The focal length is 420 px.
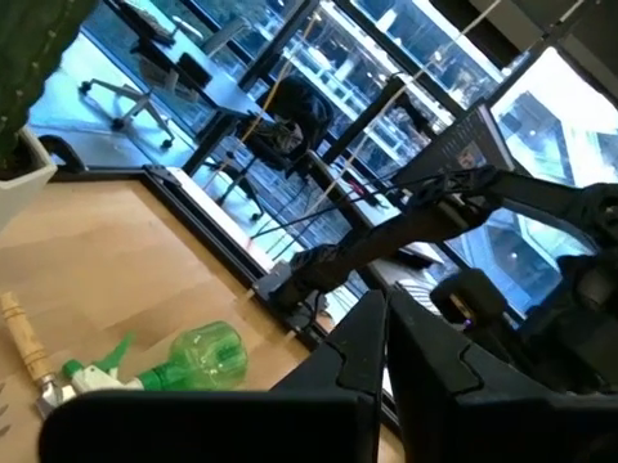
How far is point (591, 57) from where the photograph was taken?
107.10 inches

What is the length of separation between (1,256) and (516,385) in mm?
566

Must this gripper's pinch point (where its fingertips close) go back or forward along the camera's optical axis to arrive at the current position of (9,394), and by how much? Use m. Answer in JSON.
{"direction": "forward", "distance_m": 0.275}

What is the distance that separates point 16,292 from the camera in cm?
46.4

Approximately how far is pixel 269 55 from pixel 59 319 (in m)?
3.315

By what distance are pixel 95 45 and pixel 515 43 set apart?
3.005 m

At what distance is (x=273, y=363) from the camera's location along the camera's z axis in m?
0.675

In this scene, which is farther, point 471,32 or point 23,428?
point 471,32

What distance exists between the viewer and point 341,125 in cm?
336.5

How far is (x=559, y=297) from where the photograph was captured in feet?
1.045

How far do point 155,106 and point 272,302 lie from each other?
2.716m

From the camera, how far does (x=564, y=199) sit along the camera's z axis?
390 mm

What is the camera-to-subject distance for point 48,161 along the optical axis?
434 millimetres

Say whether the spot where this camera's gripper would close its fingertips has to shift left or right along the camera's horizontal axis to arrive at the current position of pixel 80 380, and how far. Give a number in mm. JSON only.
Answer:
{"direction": "left", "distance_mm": 241}

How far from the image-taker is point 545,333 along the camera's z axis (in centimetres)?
29.3

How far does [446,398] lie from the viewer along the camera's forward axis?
0.194 feet

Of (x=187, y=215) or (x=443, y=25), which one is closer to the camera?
(x=187, y=215)

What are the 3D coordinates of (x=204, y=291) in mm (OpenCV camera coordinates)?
(-170, 98, 695)

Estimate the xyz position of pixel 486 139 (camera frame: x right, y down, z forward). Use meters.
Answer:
(0.582, -0.303, 1.327)

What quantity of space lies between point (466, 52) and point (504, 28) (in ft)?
0.942

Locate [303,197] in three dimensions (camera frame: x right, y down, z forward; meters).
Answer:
(-0.039, -0.266, 3.286)

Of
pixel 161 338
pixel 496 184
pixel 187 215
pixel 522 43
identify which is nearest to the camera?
pixel 496 184

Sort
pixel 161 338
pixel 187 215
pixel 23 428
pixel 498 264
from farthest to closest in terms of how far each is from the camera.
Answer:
pixel 498 264 > pixel 187 215 > pixel 161 338 > pixel 23 428

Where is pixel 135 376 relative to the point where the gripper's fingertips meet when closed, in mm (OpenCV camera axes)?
(-201, 133, 343)

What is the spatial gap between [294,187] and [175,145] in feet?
2.959

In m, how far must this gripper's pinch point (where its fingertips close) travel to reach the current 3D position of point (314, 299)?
0.709
